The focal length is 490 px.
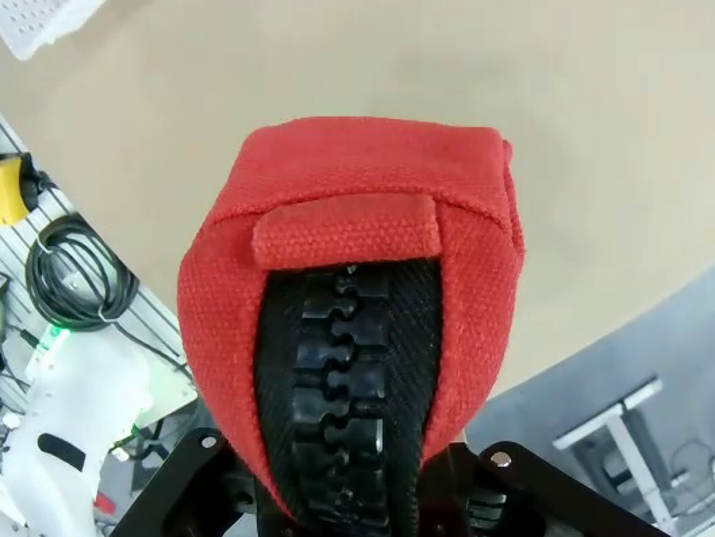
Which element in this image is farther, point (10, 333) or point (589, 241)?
point (10, 333)

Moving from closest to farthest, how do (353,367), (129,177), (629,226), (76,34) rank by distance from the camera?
(353,367) < (76,34) < (129,177) < (629,226)

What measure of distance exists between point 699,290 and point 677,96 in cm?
158.7

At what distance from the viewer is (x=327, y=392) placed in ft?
0.23

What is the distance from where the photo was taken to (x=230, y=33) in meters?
0.31

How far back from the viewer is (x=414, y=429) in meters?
0.07

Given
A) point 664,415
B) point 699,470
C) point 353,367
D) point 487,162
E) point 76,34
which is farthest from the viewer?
point 699,470

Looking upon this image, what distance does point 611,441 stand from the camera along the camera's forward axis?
6.074 feet

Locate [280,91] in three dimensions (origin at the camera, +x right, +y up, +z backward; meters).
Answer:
(-0.056, 0.125, -0.331)

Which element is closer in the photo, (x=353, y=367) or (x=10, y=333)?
(x=353, y=367)

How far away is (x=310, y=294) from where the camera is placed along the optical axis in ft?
0.24

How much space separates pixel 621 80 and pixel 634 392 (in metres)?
1.81

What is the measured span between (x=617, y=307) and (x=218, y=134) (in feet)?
1.28

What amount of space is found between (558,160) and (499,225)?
31.7cm

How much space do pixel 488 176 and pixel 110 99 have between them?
0.34 meters

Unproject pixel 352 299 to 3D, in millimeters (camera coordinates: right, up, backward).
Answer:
(-1, -5, -71)

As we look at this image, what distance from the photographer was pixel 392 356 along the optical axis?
69 millimetres

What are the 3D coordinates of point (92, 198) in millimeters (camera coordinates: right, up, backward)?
(-222, 57, -368)

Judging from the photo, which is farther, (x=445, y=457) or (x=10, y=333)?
(x=10, y=333)

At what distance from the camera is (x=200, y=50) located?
31.5cm

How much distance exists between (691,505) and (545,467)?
3355 millimetres

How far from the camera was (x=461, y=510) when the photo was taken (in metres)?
0.08

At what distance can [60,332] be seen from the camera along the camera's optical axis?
1.846ft
